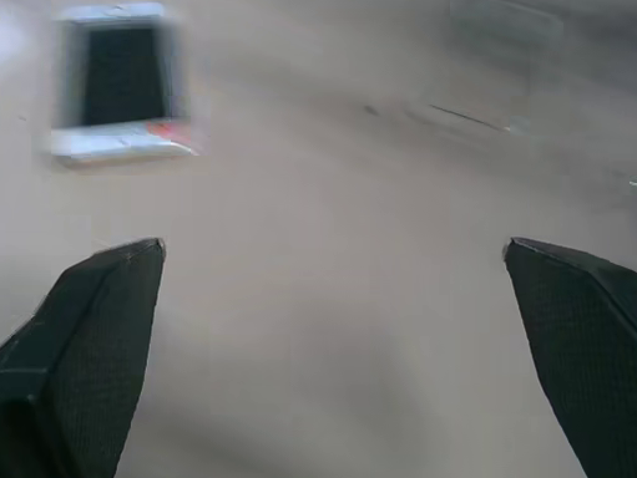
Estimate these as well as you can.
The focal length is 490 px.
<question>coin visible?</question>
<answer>No.</answer>
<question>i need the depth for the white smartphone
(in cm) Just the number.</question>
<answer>22.4</answer>
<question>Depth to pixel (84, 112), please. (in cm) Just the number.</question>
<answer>21.1</answer>
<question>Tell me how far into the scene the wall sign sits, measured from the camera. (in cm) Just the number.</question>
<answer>No wall sign in view.</answer>
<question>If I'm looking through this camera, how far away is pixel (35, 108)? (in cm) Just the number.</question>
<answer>21.1</answer>
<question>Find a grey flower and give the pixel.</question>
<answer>Not visible.</answer>
